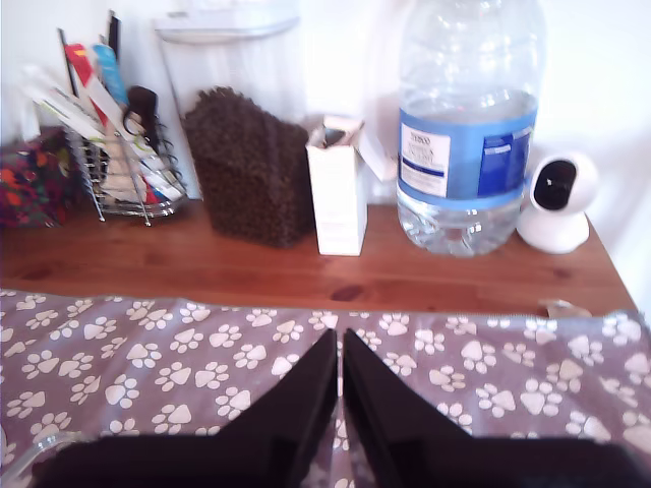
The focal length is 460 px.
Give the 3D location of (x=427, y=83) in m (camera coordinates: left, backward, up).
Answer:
(-0.101, -0.492, 0.173)

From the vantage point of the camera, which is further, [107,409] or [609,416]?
[107,409]

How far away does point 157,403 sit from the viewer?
0.41 metres

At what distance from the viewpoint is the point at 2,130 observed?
69.4 cm

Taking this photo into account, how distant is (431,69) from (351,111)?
15.7 centimetres

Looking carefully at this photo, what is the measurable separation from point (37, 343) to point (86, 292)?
0.09 m

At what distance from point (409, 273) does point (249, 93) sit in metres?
0.33

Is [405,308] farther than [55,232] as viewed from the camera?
No

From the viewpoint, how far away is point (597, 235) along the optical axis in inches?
23.23

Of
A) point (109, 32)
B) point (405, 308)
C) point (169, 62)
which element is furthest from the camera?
point (169, 62)

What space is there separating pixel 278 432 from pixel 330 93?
1.920ft

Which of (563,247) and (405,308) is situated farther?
(563,247)

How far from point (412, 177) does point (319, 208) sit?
11.6cm

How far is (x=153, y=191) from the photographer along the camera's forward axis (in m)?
0.68

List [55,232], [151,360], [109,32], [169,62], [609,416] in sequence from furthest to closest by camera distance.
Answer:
[55,232] > [169,62] > [109,32] > [151,360] > [609,416]

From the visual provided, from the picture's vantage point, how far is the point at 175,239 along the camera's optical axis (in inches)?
25.78

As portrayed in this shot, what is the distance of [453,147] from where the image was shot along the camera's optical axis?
0.48 m

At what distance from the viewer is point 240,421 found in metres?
0.08

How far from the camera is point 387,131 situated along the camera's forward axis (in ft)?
2.05

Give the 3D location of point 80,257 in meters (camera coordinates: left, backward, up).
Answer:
(0.341, -0.627, -0.015)

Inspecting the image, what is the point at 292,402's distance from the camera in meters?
0.09

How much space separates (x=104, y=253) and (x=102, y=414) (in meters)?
0.29

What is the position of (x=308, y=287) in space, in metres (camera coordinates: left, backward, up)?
(0.028, -0.540, -0.048)
